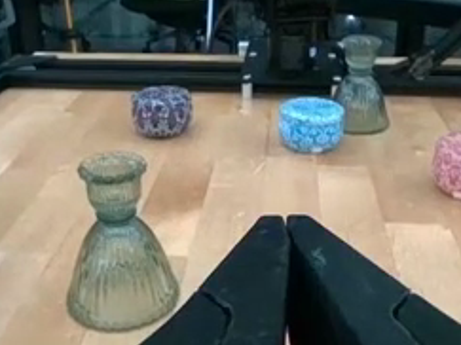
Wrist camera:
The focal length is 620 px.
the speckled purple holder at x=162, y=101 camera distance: 62.8cm.
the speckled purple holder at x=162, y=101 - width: 5.8cm.
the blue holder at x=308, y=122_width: 6.0cm.
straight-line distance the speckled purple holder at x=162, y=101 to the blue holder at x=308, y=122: 15.1cm.
